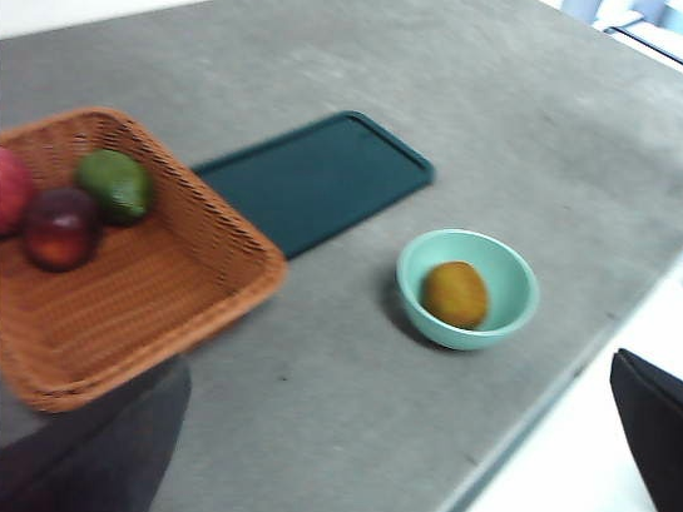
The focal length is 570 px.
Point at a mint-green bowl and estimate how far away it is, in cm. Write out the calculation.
Position in the image: (511, 283)
Edges: (400, 289), (538, 289)
Apparent size = 538 − 400 = 138 px
Real size ≈ 12.0 cm
Distance = focal length × real size ÷ apparent size = 570 × 12.0 ÷ 138 = 49.6 cm
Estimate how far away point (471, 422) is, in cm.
45.1
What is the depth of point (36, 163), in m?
0.525
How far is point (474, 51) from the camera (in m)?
0.934
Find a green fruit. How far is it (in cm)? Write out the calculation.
Position in the image: (115, 180)
Edges: (92, 152), (142, 216)
Apparent size = √((142 − 92)² + (216 − 152)²) = 81 px
Real size ≈ 7.3 cm
Distance = focal length × real size ÷ apparent size = 570 × 7.3 ÷ 81 = 51.4 cm
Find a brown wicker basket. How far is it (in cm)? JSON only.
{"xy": [169, 279], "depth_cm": 48.8}
